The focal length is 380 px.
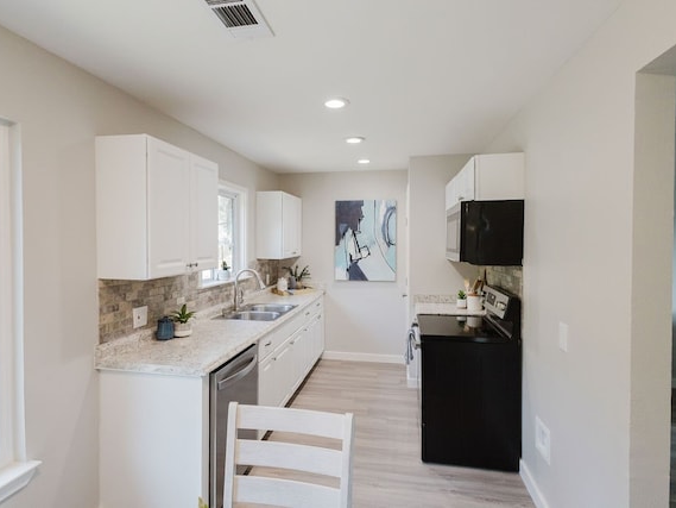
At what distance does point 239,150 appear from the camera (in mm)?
3745

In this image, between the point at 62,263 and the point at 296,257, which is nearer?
the point at 62,263

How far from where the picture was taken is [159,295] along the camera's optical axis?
2604mm

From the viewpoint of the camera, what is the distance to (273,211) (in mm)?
4363

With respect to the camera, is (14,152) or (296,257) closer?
(14,152)

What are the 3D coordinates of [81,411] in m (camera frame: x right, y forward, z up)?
(-1.32, 1.94, -0.81)

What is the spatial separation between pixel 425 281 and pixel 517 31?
2.67 metres

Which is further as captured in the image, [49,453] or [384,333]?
[384,333]

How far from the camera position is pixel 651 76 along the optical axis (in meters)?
1.39

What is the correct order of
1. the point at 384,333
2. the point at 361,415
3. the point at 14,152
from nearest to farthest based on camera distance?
1. the point at 14,152
2. the point at 361,415
3. the point at 384,333

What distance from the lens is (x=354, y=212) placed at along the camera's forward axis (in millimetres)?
4930

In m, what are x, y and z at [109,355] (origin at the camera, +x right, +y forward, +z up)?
(-1.27, 2.09, -0.56)

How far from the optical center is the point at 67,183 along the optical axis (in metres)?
1.87

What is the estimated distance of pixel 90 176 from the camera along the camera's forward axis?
79.3 inches

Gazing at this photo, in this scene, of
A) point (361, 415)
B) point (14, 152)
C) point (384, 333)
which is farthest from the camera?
point (384, 333)

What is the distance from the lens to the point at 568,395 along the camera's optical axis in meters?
1.91

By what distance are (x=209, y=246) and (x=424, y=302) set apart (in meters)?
2.29

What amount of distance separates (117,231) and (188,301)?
3.38ft

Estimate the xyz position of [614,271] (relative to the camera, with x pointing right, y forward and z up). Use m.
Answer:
(1.08, 1.50, -0.07)

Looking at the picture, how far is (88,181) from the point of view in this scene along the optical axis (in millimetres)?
1998

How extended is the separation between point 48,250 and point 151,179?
23.3 inches

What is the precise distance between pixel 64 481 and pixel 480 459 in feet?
8.08

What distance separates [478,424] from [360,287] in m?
2.55
